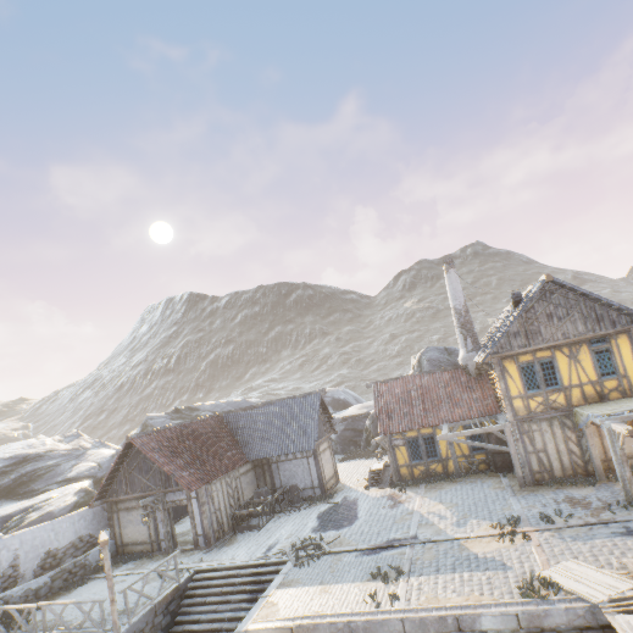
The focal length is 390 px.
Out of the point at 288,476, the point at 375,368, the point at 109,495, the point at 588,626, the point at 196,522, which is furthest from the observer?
the point at 375,368

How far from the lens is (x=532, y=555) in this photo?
11.2m

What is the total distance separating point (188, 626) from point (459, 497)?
12.2m

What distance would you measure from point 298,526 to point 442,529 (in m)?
7.35

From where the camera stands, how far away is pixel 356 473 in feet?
85.1

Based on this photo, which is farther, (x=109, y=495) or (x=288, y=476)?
(x=288, y=476)

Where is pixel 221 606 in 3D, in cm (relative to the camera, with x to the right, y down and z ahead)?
(-358, 1113, 1454)

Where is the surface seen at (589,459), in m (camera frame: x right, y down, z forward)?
(11.83, 6.26, 15.90)

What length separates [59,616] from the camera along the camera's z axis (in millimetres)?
13382

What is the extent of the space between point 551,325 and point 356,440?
71.0ft

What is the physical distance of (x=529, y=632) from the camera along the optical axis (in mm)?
8934

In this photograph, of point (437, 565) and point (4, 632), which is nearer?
point (437, 565)

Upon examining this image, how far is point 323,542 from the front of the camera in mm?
15963

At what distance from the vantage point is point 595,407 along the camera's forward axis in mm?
14987

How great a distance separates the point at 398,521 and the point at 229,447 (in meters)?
11.3

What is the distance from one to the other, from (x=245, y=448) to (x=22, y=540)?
35.5 ft

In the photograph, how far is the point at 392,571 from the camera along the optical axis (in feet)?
40.5

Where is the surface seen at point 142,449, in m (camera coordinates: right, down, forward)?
(-8.37, 6.56, 19.10)

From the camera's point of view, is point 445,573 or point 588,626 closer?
point 588,626

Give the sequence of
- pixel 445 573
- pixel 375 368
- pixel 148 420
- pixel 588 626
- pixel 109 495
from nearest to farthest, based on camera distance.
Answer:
pixel 588 626
pixel 445 573
pixel 109 495
pixel 148 420
pixel 375 368

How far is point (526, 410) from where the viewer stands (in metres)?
16.9

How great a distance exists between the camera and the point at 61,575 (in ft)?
58.6

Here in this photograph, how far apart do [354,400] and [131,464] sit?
31669 mm
